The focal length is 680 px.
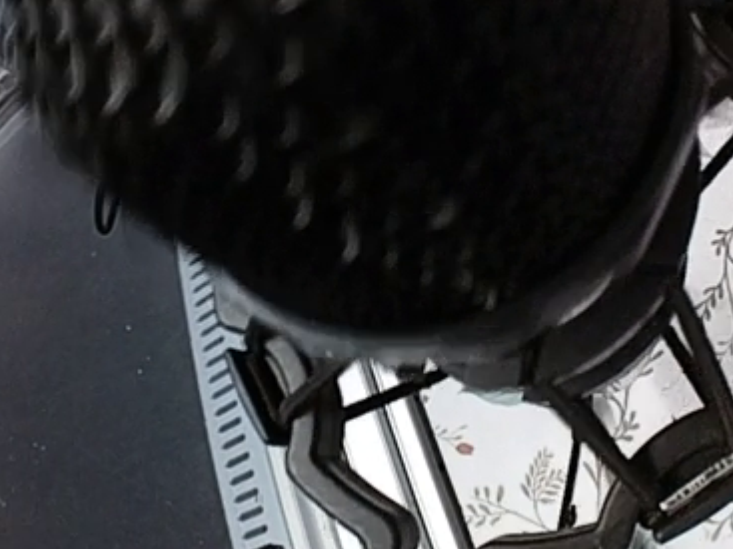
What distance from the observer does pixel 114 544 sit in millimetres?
404

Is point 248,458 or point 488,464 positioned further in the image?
point 248,458

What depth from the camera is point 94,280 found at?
19.98 inches

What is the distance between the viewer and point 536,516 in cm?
28.7

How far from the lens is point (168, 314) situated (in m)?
0.448

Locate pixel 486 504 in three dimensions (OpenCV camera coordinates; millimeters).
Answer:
(54, 107, 301)

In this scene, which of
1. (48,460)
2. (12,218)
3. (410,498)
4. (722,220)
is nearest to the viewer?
(722,220)

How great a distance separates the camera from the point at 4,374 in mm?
535

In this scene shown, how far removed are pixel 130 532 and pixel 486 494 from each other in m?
0.237

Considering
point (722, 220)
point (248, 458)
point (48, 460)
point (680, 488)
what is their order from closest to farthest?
point (680, 488) → point (722, 220) → point (248, 458) → point (48, 460)

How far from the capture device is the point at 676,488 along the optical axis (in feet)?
0.278

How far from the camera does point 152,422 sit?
16.62 inches

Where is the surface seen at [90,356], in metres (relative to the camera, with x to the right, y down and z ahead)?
(-0.205, 0.063, 0.478)

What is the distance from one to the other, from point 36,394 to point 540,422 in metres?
0.396

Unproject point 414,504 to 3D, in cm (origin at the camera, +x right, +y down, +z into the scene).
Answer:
(2.2, 11.2, 31.9)

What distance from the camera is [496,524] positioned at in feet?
0.968

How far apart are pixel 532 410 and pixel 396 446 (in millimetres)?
72

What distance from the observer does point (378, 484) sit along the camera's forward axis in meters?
0.332

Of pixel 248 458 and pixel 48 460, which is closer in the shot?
pixel 248 458

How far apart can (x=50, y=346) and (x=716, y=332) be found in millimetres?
473

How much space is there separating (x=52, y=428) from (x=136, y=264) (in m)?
0.143

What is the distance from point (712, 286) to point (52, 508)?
45.1 cm

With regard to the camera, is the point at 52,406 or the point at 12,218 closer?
the point at 52,406
